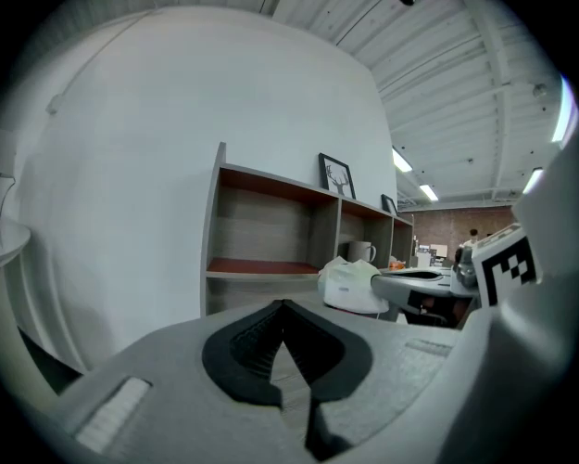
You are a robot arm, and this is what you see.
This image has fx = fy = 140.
Query: The point at column 243, row 290 — depth? Answer in millimetres. No need to be exact. Number only.
Result: 386
Query: Estimate how far from the lens the point at column 284, row 191 is. Answer in millimetres. No need to be exact. Number only.
Result: 366
Query: Does the point at column 403, row 195 fall at a range of less than 6000 mm from the camera? Write 1 for yes and 0 for no.
Result: 1
Query: Depth estimate for the point at column 251, row 247, please. Answer in millimetres. No need to be exact. Number only.
Result: 399
Query: I need to know which is nearer the camera, the point at column 402, row 287 or the point at column 329, row 144.
Result: point at column 402, row 287
Query: Estimate how far from the lens the point at column 166, row 169 is. Answer in millimetres. No need to be exact. Number only.
Result: 290
